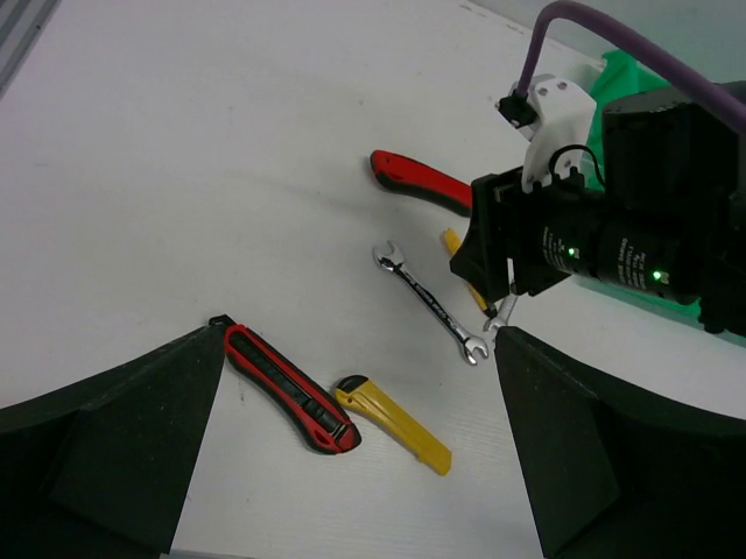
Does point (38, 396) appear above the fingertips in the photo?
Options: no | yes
no

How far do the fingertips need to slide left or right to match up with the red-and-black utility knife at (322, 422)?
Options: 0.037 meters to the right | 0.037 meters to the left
0.037 meters to the left

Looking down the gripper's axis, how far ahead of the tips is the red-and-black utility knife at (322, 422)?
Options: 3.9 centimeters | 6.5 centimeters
6.5 centimeters

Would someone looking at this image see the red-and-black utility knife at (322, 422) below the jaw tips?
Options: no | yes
yes

